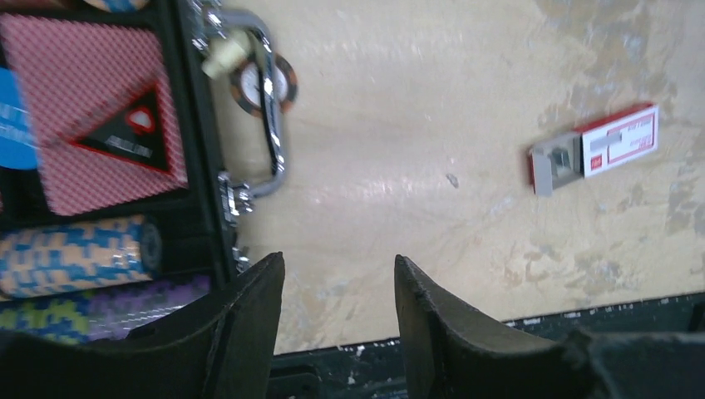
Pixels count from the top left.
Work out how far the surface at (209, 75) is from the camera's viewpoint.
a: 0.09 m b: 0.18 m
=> b
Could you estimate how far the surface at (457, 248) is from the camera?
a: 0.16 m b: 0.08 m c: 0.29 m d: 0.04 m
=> c
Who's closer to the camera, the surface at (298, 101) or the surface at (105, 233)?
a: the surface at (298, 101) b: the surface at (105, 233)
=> b
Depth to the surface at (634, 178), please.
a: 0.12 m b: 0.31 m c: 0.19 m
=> b
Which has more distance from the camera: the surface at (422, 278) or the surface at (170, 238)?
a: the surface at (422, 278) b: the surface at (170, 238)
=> b
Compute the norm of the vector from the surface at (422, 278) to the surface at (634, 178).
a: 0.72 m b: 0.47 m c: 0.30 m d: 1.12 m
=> c
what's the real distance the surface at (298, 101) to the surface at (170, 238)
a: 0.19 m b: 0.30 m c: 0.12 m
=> c
